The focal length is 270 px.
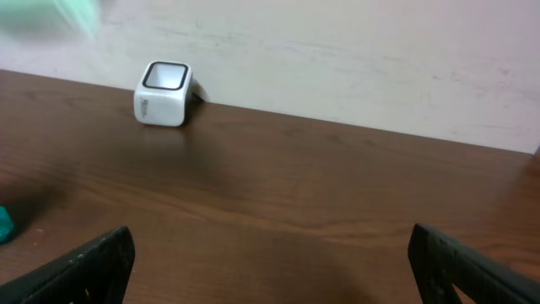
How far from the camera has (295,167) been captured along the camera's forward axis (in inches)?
17.09

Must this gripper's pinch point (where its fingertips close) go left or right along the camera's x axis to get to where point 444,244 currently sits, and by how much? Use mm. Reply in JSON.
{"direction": "right", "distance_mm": 51}

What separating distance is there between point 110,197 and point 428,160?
528mm

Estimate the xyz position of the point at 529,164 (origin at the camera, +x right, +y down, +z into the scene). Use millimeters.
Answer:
(538, 28, 557)

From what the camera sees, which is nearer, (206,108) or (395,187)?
(395,187)

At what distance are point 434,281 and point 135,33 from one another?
642mm

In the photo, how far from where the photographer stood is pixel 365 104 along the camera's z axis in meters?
0.59

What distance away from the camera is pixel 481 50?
518 mm

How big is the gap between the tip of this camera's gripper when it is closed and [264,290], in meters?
0.18

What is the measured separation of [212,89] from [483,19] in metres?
0.54

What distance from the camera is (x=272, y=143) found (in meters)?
0.49

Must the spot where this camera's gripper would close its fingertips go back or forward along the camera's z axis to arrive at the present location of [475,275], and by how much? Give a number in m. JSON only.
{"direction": "back", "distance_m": 0.028}

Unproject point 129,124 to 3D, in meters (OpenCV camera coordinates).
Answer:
(-0.246, -0.047, 0.485)

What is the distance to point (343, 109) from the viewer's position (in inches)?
23.46

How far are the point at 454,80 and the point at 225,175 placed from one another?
49.5cm

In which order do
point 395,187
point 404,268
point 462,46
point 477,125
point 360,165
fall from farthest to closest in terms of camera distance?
point 477,125, point 462,46, point 360,165, point 395,187, point 404,268

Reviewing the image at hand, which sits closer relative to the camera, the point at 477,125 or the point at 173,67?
the point at 173,67

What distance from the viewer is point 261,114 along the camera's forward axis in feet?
1.95

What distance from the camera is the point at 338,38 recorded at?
20.77 inches

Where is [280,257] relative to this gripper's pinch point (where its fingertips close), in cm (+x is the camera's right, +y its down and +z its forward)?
(1.4, 7.6, 18.9)

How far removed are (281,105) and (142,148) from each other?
0.995ft

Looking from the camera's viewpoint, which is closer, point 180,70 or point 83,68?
point 180,70

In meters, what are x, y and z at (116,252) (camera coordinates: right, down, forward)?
(-0.047, 0.031, 0.084)

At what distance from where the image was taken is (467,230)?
0.35 meters

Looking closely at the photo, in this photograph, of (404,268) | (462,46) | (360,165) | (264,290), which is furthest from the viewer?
(462,46)

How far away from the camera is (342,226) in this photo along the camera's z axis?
13.16 inches

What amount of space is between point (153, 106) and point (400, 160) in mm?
452
